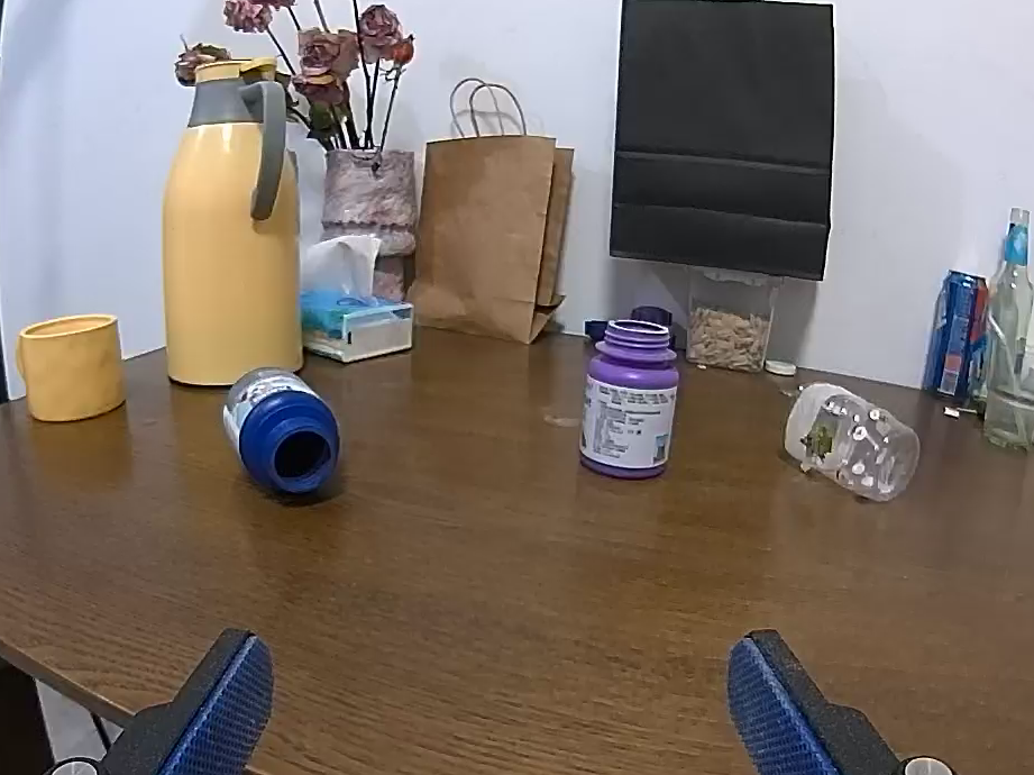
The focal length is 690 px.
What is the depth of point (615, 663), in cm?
27.9
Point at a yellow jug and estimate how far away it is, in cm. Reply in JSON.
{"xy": [232, 183], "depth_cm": 54.6}
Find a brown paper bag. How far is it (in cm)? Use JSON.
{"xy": [495, 193], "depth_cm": 84.1}
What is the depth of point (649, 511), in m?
0.416
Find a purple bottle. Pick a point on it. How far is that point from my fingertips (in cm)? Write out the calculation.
Where the fingertips would meet: at (507, 635), depth ≈ 12.9 cm
Purple bottle: at (632, 381), depth ≈ 43.7 cm
Forward = object depth − fingertip depth = 43.7 − 12.9 = 30.8 cm
Right of the fingertips ≈ 8.2 cm
Down from the fingertips ≈ -7.7 cm
Straight-line distance = √(forward² + right² + down²) = √(30.8² + 8.2² + (-7.7)²) = 32.8 cm
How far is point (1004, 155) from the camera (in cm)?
66.2
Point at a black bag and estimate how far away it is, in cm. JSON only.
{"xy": [725, 87], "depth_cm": 66.1}
